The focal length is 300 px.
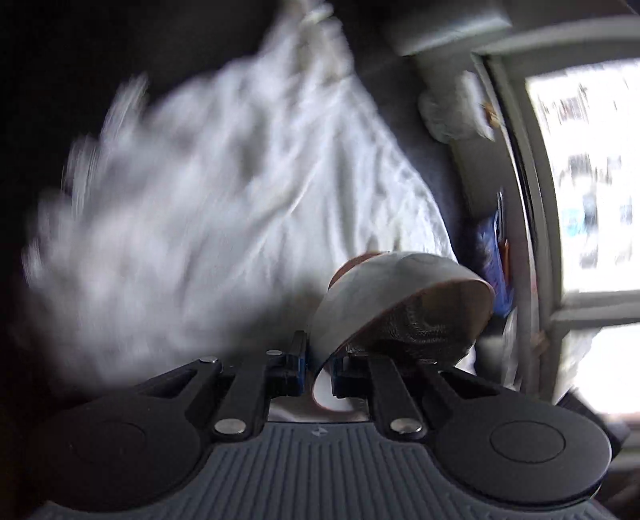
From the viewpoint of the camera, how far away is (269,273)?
155 mm

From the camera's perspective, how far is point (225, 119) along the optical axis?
134 mm

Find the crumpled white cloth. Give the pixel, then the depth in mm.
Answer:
(224,208), 135 mm

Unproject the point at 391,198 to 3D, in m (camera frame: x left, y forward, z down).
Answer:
(-0.065, 0.259, -0.059)

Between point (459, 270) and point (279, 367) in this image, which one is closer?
point (279, 367)

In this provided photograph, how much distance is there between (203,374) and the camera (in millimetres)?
79

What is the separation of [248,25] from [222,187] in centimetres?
12.9

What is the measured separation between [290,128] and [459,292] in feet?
0.442

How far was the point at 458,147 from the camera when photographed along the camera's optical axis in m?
0.429

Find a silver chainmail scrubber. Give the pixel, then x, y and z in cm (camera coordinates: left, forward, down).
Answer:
(420, 324), at (-5.9, 16.3, 3.6)

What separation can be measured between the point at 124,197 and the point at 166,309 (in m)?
0.050

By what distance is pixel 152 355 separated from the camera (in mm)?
105

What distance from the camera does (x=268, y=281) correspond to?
154 millimetres

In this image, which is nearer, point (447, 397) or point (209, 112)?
point (447, 397)

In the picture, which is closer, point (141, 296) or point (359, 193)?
point (141, 296)

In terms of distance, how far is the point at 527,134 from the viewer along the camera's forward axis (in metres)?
0.413

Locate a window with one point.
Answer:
(591, 176)

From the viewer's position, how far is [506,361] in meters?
0.436

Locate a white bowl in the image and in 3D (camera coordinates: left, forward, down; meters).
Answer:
(383, 296), at (-0.025, 0.113, 0.013)

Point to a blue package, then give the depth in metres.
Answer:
(496, 256), 0.382 metres

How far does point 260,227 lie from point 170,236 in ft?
0.156

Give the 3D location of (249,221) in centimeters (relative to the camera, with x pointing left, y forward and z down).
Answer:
(3.4, 14.4, -2.1)
